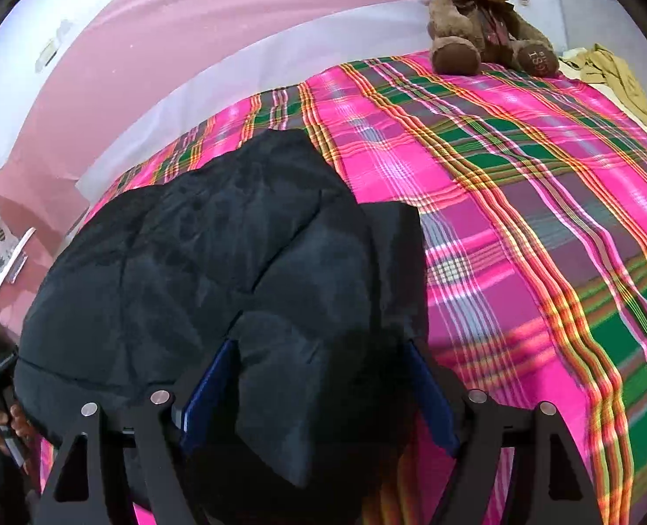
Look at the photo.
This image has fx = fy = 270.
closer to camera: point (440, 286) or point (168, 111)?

point (440, 286)

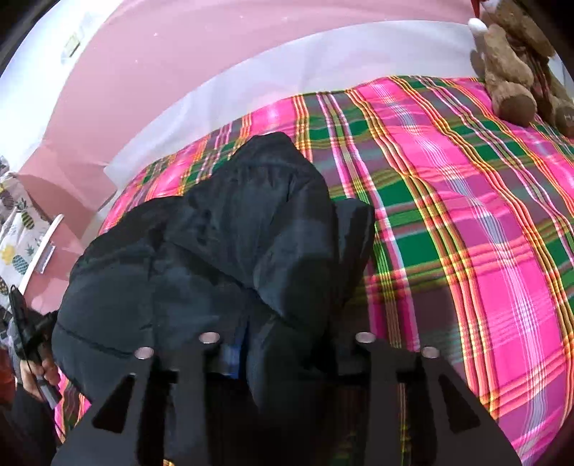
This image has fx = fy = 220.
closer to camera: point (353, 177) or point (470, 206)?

point (470, 206)

